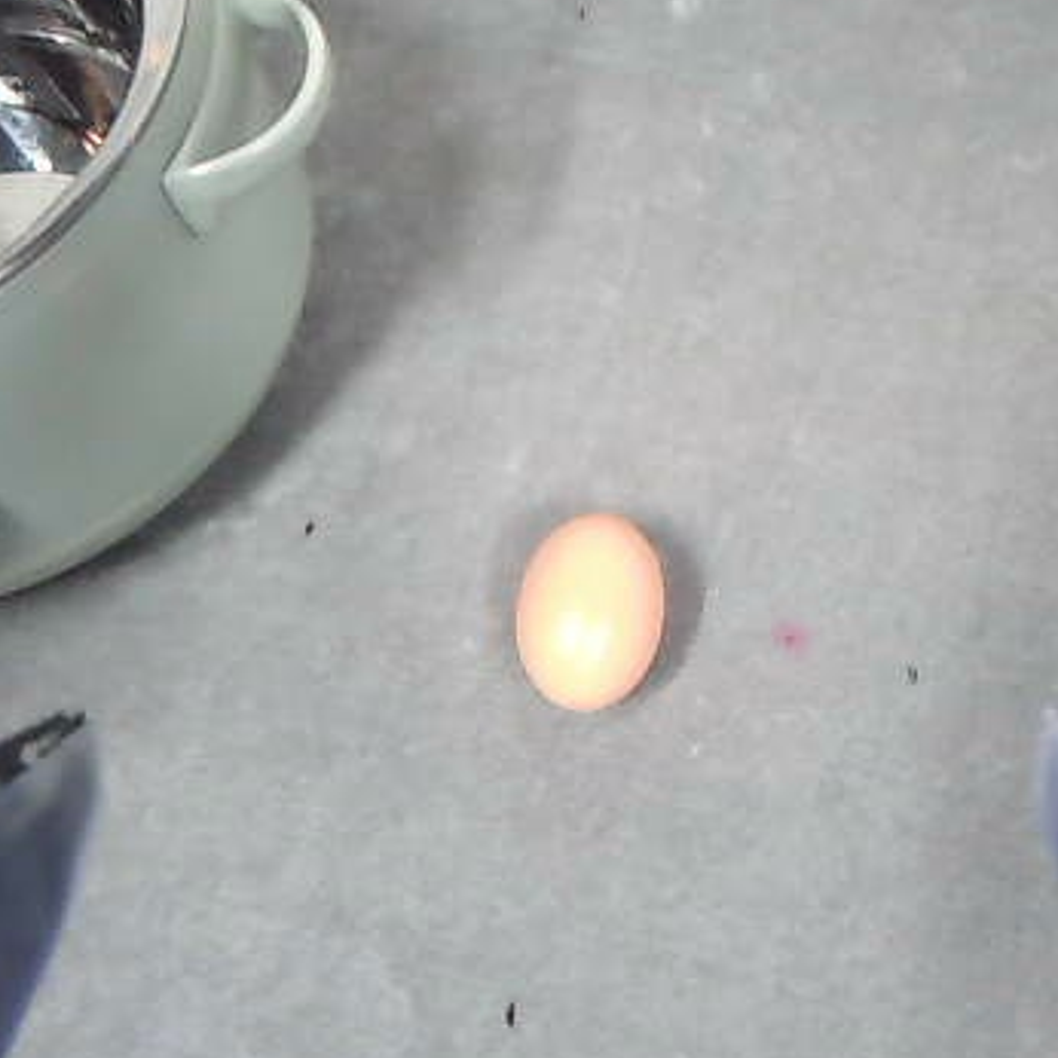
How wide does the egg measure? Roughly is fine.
44 millimeters
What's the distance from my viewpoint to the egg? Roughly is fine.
385 millimeters
